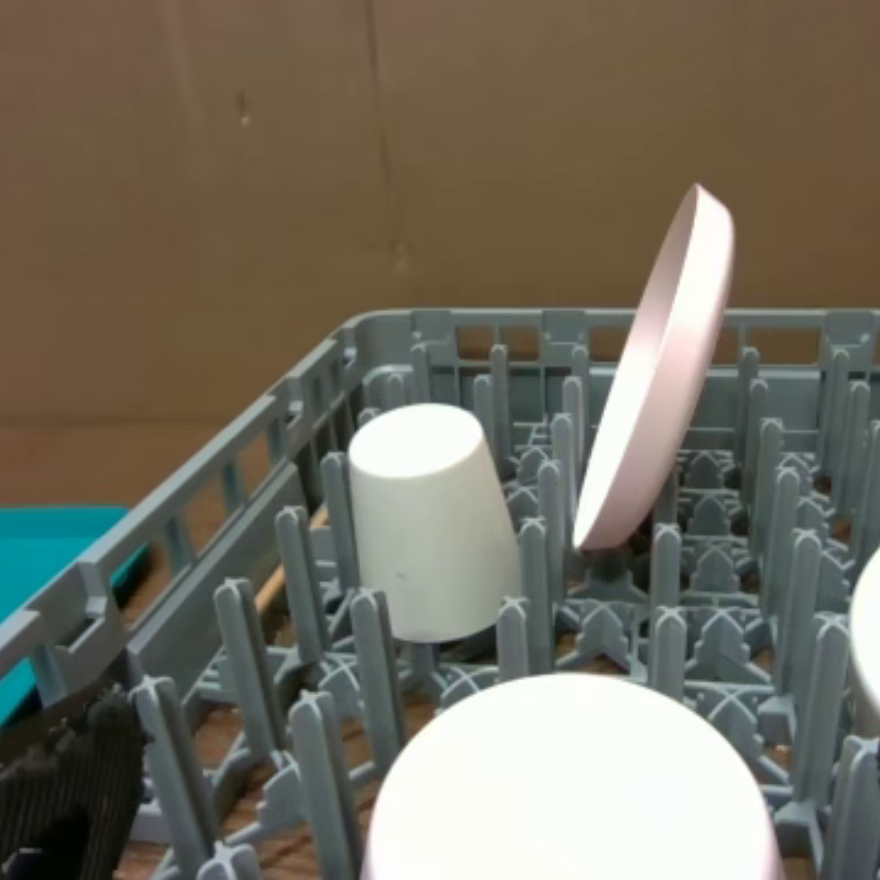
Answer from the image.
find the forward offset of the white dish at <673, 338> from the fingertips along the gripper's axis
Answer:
0.218 m
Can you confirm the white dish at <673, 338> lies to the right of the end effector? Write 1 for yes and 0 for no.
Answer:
1
